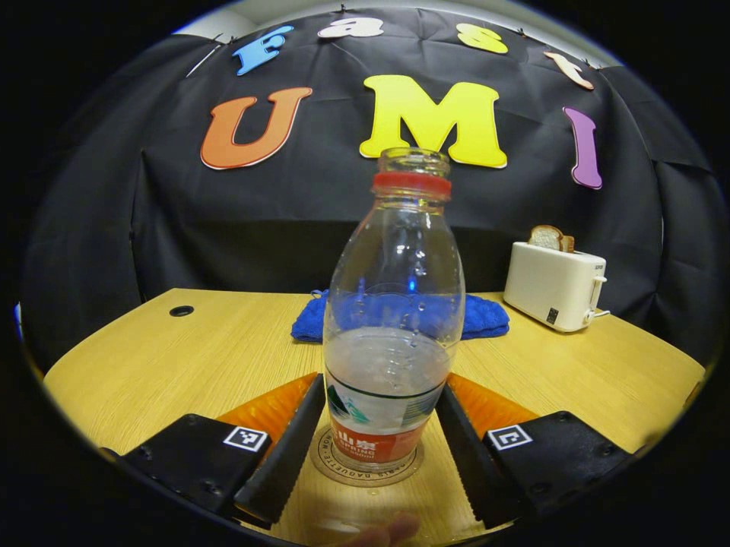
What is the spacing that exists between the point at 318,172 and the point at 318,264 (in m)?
0.219

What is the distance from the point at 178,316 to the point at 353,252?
0.441 meters

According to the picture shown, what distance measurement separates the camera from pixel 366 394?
0.087 meters

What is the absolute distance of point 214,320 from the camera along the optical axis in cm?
35.6

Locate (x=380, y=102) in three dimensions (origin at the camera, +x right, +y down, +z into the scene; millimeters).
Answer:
(26, -441, 423)

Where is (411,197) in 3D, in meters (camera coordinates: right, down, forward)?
(0.017, -0.033, 0.086)

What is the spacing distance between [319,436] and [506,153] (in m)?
0.665

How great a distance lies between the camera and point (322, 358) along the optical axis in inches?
11.09

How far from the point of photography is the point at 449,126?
43.7 centimetres

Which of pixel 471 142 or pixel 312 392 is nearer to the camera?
pixel 312 392

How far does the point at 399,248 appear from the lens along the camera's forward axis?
3.30 inches

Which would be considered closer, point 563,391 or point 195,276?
point 563,391

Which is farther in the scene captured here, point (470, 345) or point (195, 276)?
point (195, 276)

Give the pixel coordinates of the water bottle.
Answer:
(393, 319)

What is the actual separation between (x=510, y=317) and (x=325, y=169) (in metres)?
0.493

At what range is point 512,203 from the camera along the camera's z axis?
467mm

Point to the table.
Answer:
(163, 365)

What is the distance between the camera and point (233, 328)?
338 millimetres

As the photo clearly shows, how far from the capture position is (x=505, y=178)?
45.5 centimetres
